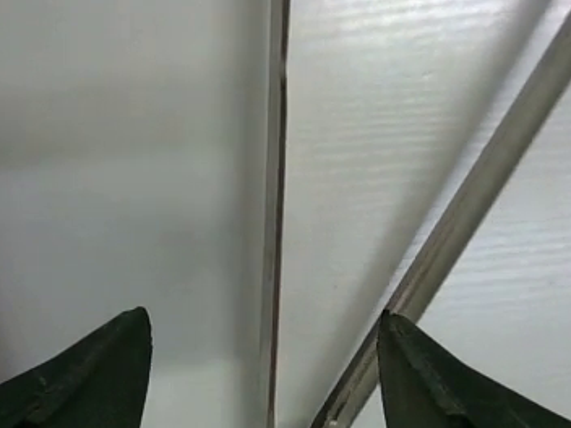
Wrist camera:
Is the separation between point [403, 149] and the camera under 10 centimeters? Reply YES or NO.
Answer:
NO
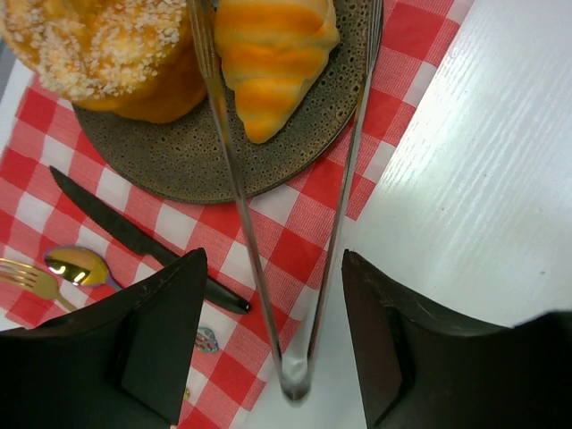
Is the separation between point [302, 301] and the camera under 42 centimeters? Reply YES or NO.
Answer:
YES
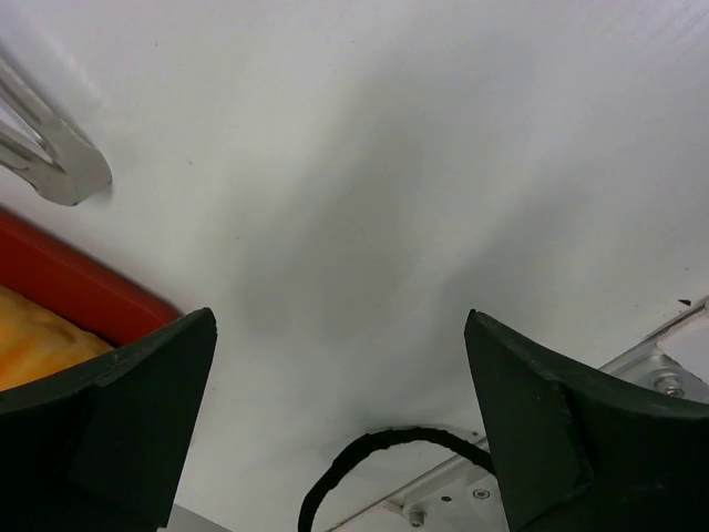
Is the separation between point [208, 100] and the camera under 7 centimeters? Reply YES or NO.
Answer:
NO
